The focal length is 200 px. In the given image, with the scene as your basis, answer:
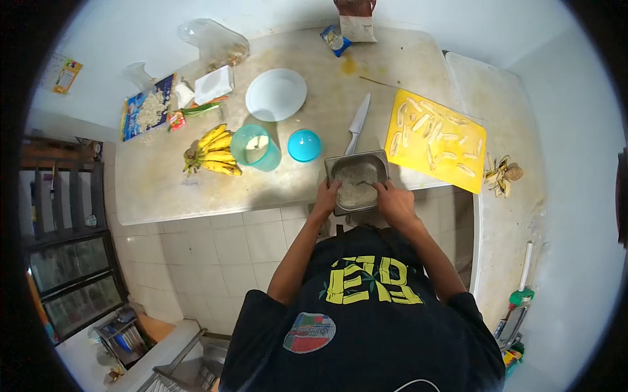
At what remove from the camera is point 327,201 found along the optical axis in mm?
515

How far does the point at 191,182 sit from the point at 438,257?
844mm

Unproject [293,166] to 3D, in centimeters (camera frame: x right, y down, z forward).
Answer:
(-10.5, -10.6, 66.2)

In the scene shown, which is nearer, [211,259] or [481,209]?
[481,209]

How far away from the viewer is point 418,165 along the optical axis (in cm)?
64.1

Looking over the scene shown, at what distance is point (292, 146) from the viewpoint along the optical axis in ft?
2.147

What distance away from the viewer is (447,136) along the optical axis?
0.627 metres

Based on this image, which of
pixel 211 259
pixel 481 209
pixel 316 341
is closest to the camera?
pixel 316 341

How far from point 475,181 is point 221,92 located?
104.9 cm

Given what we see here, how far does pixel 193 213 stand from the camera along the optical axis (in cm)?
65.2

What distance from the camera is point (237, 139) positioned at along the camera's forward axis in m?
0.501

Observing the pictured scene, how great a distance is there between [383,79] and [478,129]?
0.448 meters

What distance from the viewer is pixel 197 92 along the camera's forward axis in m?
0.588

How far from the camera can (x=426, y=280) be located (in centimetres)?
36.5

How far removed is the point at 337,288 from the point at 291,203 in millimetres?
399

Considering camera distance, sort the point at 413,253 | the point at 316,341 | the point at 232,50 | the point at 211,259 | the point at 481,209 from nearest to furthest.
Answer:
the point at 316,341, the point at 413,253, the point at 232,50, the point at 481,209, the point at 211,259

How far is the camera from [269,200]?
2.162 ft

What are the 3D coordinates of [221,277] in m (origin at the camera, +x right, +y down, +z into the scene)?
(-0.811, 0.619, 1.339)

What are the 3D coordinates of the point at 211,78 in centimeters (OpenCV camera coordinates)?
(-44.0, -46.7, 58.5)

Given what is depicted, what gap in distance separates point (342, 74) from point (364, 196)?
0.463m

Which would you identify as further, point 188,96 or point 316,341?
point 188,96

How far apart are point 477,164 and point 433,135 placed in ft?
0.777
